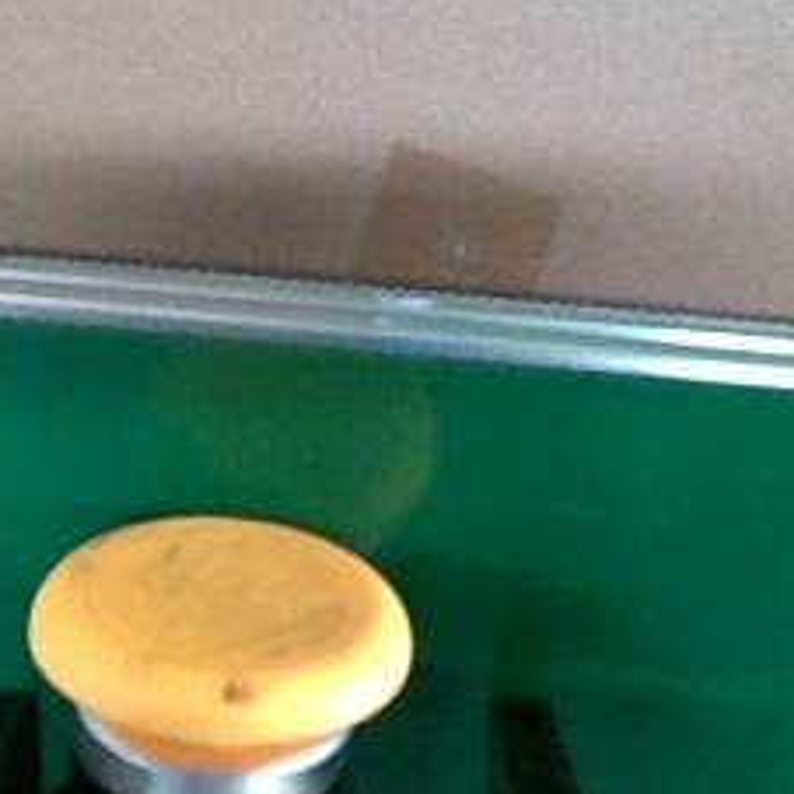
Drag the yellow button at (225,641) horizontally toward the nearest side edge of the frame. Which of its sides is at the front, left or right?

left

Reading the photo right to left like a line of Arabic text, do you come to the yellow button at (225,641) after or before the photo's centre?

after

